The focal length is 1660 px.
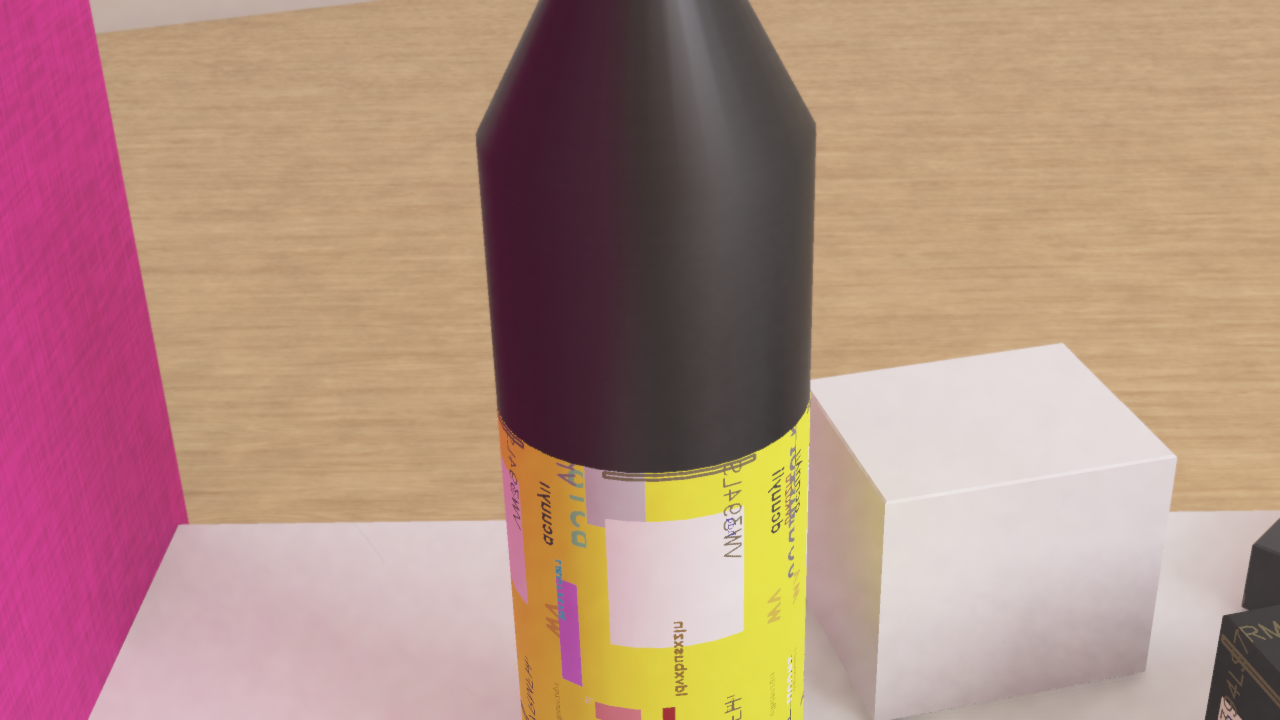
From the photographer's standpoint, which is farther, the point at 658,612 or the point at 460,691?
the point at 460,691

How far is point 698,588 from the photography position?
0.45 metres

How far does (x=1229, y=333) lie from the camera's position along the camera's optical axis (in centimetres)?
208.8

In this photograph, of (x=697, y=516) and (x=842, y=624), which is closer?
(x=697, y=516)

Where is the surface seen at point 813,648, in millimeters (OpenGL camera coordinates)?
(64, -106, -608)

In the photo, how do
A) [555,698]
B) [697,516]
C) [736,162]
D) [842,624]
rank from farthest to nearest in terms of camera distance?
[842,624], [555,698], [697,516], [736,162]

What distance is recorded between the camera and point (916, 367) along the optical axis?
60.4cm

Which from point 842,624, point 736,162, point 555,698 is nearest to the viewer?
point 736,162

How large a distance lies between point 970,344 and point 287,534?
1.51m

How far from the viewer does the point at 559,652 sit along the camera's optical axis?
468 mm

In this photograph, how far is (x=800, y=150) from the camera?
41.0cm

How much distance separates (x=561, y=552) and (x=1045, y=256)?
195.2 cm

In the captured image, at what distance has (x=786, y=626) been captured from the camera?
47.5 cm

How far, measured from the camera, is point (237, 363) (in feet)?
6.87

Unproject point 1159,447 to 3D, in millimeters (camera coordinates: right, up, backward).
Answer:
(173, -29, -551)

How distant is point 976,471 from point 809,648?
0.11 m

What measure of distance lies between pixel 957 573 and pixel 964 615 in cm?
1.8

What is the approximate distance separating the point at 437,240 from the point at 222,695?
1843 mm

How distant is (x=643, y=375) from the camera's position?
41.4 centimetres

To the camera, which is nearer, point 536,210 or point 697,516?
point 536,210

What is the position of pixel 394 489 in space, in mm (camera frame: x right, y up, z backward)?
(-270, -143, -1825)

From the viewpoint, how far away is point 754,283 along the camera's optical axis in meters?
0.41

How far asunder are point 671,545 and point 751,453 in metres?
0.03
